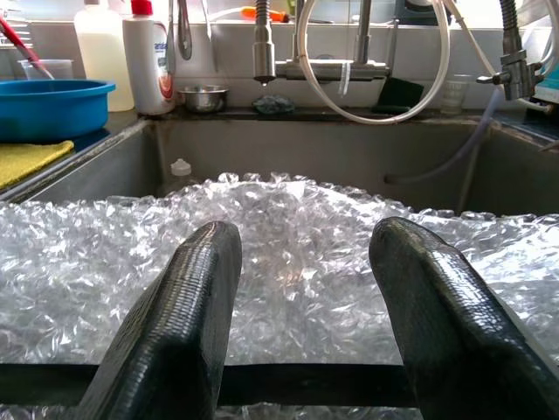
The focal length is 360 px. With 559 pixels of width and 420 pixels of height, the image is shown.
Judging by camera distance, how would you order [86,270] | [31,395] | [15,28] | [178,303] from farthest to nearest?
[15,28] > [86,270] > [31,395] > [178,303]

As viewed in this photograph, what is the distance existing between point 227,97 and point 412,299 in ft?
1.907

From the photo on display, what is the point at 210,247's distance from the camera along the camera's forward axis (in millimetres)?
78

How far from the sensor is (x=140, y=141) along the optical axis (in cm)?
51.0

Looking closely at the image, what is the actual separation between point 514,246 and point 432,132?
46.7 cm

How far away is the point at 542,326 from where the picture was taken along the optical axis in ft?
0.375

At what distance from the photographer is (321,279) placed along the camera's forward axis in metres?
0.127

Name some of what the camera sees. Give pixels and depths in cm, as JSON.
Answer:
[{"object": "hose-looped faucet", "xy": [358, 61], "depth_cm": 53.8}]

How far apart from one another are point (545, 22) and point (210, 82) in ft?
1.703

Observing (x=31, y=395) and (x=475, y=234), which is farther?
(x=475, y=234)

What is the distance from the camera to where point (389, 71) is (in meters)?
0.546

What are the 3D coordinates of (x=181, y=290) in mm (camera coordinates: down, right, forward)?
(15, -19, 64)

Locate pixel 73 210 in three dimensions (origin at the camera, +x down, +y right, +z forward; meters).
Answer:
(0.000, -0.100, 0.166)

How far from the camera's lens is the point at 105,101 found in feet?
1.486

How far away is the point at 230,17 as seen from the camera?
0.595 meters

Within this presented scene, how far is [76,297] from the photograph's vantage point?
12.5 cm
